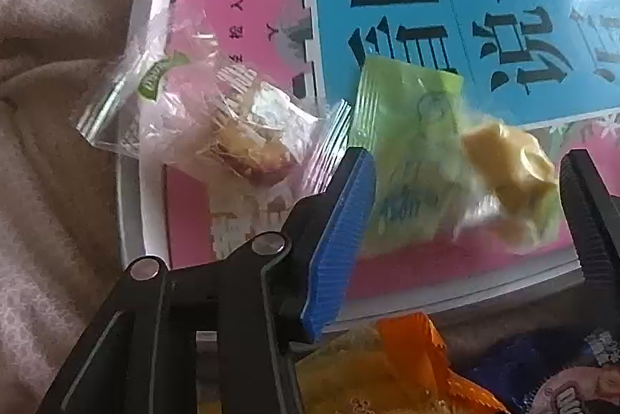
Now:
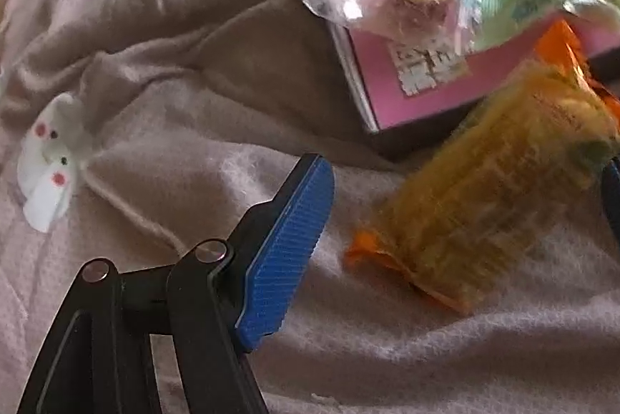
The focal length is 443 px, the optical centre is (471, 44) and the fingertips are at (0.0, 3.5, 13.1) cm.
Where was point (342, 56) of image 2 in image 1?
[124, 202]
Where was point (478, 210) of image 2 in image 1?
out of view
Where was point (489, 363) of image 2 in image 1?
out of view
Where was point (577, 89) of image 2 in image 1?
[420, 406]
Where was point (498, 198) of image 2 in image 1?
out of view
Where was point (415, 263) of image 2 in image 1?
out of view
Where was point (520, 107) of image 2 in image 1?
[333, 405]
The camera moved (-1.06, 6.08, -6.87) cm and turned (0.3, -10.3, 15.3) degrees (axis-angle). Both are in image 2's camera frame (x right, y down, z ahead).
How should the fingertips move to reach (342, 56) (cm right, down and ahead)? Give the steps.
In image 1: (124, 202)
Lens distortion: too large to triangulate
Depth by eye: about 16.4 cm
Right of the camera = (x - centre x) * depth / focal length = (342 - 471) * 16.4 / 443 = -4.8 cm
Down from the camera = (y - centre y) * depth / focal length = (56 - 44) * 16.4 / 443 = 0.4 cm
Offset = (right, down, depth) - fingertips = (-4.8, 0.4, 16.4) - (0.0, 3.5, 13.1) = (-4.8, -3.1, 3.3) cm
Between the fingers? no
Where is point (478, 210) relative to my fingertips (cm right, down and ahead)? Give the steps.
In image 1: out of view, so can't triangulate
Depth by eye: about 12.7 cm
Right of the camera: about 0.2 cm
Down from the camera: about 5.0 cm
Offset = (right, down, depth) - fingertips = (0.2, 5.0, 12.7) - (0.0, 3.5, 13.1) = (0.2, 1.5, -0.4) cm
Between the fingers? maybe
